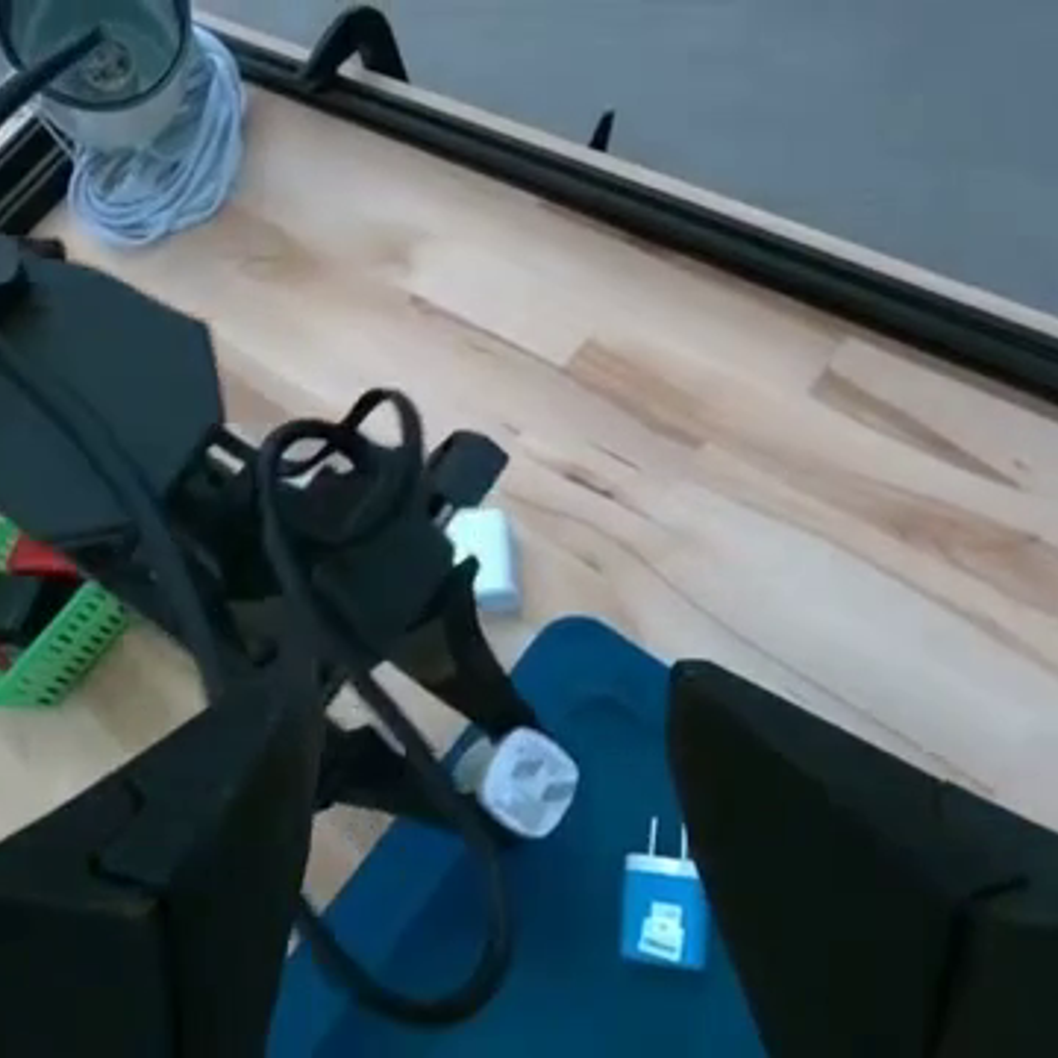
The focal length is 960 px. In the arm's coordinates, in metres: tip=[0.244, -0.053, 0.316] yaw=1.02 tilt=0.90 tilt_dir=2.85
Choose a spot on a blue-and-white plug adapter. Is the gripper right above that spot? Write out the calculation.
Blue-and-white plug adapter: pixel (662, 897)
Going straight down, the gripper lands at: (674, 946)
Error right in the image ≈ -0.003 m
Error up in the image ≈ 0.018 m
Image right, in the arm's axes = (cos(yaw), sin(yaw)) = (cos(1.02), sin(1.02)) = (0.523, 0.852)
Image up, in the arm's axes = (-sin(yaw), cos(yaw)) = (-0.852, 0.523)
Move = error right × image right + error up × image up = -0.003 × (0.523, 0.852) + 0.018 × (-0.852, 0.523) = (-0.017, 0.007) m
Goal = tip + move = (0.244, -0.053) + (-0.017, 0.007) = (0.227, -0.046) m
Length of the move = √((-0.017)² + 0.007²) = 0.018 m
Lined up (within 0.02 m)? 0.018 < 0.02, so yes
